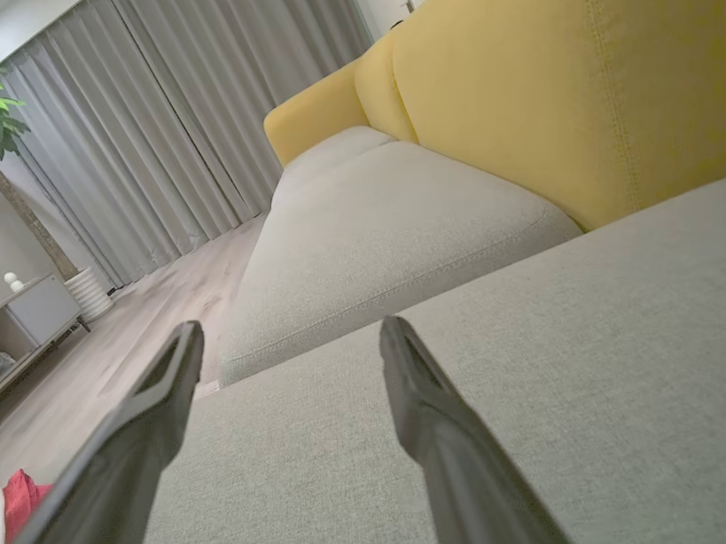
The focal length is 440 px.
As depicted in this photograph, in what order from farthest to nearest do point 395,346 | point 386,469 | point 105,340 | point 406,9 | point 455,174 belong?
1. point 105,340
2. point 406,9
3. point 455,174
4. point 386,469
5. point 395,346

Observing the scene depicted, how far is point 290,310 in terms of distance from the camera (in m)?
0.654

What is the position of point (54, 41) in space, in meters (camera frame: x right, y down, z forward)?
(-2.398, -1.832, 3.141)

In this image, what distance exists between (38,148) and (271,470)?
4.262m

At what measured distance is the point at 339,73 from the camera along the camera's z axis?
9.029 ft

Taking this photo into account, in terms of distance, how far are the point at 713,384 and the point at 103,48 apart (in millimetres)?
4120

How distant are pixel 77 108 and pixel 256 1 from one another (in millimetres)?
1677

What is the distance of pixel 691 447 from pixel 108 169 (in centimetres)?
415.8

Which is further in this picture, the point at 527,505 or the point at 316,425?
the point at 316,425

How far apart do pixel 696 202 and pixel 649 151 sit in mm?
128

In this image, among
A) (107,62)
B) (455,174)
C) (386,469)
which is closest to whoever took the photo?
(386,469)

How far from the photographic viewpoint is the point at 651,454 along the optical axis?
0.223 metres

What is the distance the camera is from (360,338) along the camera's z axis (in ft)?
1.466

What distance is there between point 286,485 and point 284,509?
0.018m

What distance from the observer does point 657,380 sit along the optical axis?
259 millimetres

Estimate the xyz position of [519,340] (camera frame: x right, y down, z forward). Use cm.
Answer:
(11.0, 5.0, 33.4)

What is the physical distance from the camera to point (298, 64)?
11.366ft

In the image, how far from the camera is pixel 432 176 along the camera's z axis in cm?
91.6

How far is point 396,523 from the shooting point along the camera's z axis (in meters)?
0.234

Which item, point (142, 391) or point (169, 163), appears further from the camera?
point (169, 163)

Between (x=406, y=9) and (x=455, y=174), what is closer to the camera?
(x=455, y=174)

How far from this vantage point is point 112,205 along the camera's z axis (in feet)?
11.899

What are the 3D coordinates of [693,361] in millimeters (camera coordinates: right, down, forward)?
(177, 49, 262)
